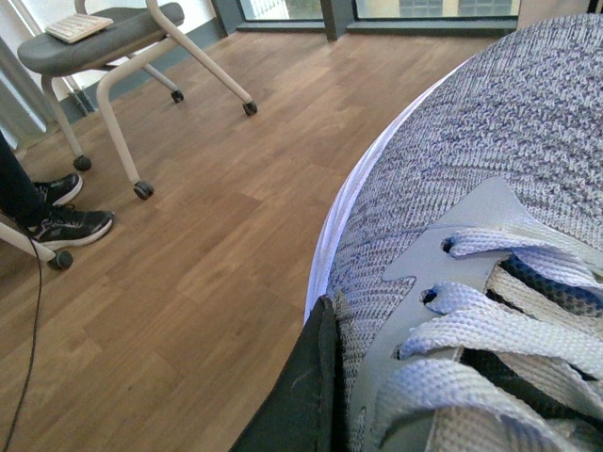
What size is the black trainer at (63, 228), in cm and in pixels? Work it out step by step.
True size ≈ 23.7 cm
Edge pixels: (29, 228), (109, 228)
Apparent size = 109 - 29 = 80 px
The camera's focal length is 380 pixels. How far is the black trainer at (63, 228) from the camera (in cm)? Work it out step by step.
Distance from the camera = focal length × true size / apparent size = 380 × 23.7 / 80 = 112.6 cm
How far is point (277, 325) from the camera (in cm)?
75.6
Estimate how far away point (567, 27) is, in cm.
12.9
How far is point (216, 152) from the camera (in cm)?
137.4
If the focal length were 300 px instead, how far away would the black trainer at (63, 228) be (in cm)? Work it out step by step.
Distance from the camera = focal length × true size / apparent size = 300 × 23.7 / 80 = 88.9 cm
